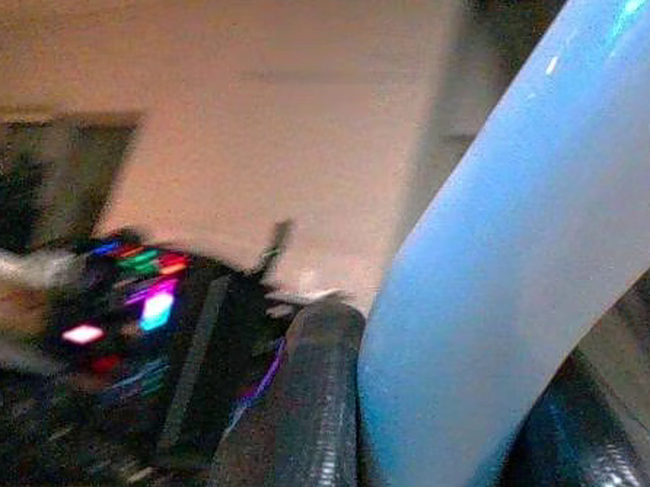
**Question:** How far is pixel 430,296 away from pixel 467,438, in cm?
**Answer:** 1.7 cm

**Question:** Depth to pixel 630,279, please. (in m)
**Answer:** 0.059 m

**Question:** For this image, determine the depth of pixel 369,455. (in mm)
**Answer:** 68 mm

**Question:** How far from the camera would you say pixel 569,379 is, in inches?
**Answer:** 2.5 in

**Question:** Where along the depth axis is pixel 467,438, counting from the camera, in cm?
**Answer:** 6.4 cm

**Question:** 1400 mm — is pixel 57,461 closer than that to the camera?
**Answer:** Yep

